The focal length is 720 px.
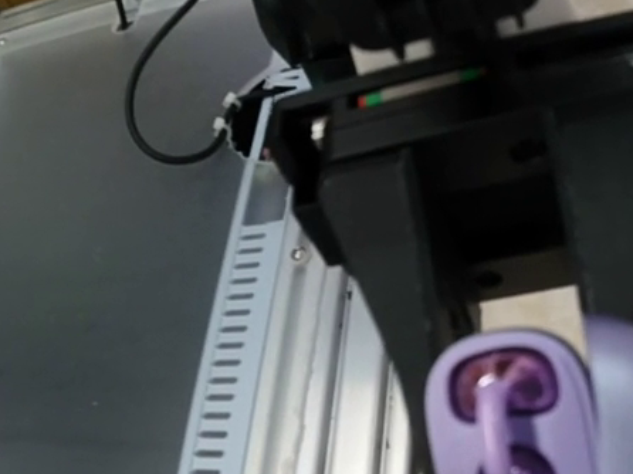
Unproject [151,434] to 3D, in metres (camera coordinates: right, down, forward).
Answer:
(-0.096, 0.113, 0.403)

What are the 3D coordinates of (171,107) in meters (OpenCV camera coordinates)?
(-0.115, -0.103, 0.567)

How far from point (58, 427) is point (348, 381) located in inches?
7.44

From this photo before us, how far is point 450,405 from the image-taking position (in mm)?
112

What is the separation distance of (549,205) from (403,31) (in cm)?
6.7

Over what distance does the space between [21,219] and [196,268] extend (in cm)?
18.8

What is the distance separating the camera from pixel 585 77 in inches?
5.46

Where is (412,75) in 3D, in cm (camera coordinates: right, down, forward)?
(2.1, -3.5, 15.7)

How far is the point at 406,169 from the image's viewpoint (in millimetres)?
142

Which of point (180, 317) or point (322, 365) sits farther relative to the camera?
point (180, 317)

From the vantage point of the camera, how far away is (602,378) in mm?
86

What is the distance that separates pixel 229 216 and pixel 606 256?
371mm

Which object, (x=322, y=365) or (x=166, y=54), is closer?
(x=322, y=365)

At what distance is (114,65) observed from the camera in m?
0.631

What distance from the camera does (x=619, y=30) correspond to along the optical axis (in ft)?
0.475

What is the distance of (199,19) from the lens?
62.6 cm

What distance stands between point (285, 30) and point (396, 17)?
0.270 metres

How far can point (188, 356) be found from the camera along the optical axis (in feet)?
1.394

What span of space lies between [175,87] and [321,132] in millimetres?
441

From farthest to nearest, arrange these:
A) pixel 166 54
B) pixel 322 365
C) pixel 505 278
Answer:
pixel 166 54
pixel 322 365
pixel 505 278

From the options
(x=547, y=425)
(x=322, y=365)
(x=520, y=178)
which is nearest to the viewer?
(x=547, y=425)

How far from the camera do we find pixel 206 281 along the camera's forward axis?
1.483 ft

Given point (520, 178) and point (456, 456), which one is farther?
point (520, 178)
